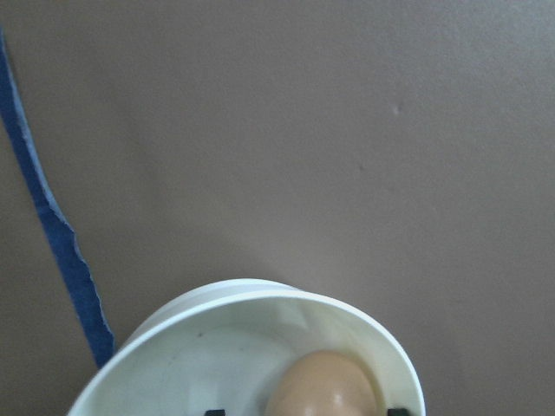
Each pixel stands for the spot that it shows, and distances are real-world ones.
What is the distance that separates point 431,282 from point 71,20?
0.591 ft

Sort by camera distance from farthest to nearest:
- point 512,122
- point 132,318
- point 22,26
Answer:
point 512,122
point 132,318
point 22,26

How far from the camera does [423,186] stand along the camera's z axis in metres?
0.18

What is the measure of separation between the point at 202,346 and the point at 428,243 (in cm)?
10.9

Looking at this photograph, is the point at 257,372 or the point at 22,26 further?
the point at 257,372

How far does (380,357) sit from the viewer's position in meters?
0.17

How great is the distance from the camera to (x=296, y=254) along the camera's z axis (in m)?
0.17

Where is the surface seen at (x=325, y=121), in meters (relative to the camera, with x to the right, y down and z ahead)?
(0.019, -0.036, 0.164)

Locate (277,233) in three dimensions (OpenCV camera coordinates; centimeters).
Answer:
(0.0, 1.0, 16.7)

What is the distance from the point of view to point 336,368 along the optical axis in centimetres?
16.6

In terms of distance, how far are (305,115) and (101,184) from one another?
83 mm

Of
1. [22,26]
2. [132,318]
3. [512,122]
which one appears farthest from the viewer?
[512,122]

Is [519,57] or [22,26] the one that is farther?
[519,57]

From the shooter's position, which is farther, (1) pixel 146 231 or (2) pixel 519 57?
(2) pixel 519 57

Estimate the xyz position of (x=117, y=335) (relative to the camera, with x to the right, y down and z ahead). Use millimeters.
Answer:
(-64, 50, 160)

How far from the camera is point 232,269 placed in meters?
0.17

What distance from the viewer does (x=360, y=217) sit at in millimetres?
174

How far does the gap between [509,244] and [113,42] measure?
192 millimetres

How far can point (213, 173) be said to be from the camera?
0.520 ft

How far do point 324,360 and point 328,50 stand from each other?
12.7 centimetres

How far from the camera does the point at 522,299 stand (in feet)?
0.65

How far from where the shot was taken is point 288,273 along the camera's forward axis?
0.17m
